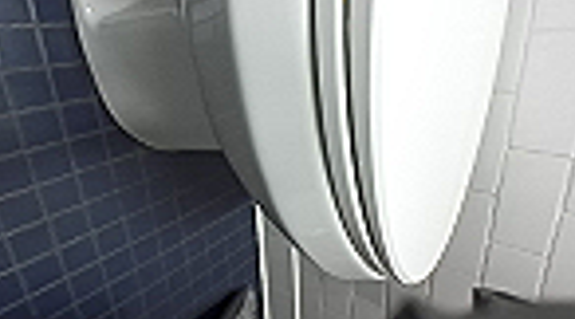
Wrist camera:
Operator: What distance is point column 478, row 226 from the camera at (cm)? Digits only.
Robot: 57.3
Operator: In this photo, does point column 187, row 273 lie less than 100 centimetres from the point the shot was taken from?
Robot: Yep.
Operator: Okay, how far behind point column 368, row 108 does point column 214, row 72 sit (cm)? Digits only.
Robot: 5.4
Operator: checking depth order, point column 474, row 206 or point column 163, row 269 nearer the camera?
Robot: point column 474, row 206
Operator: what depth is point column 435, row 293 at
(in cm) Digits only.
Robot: 65.6
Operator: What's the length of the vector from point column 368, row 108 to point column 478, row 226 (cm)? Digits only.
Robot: 47.1
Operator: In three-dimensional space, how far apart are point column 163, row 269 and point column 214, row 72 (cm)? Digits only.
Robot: 53.3
